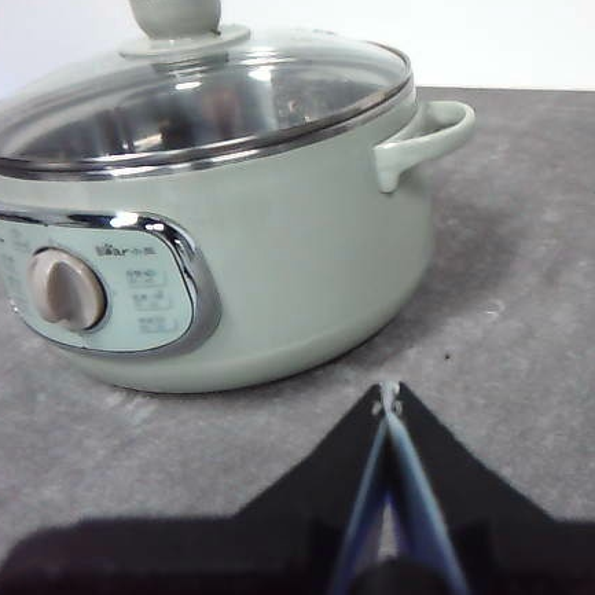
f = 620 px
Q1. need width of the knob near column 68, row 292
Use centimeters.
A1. About 3.9 centimeters across.

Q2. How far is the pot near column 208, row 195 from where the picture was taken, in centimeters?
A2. It's roughly 26.2 centimeters from the lens.

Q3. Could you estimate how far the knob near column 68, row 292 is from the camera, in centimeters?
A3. About 27.3 centimeters.

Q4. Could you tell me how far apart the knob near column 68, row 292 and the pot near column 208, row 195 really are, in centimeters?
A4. Best guess: 7.7 centimeters.

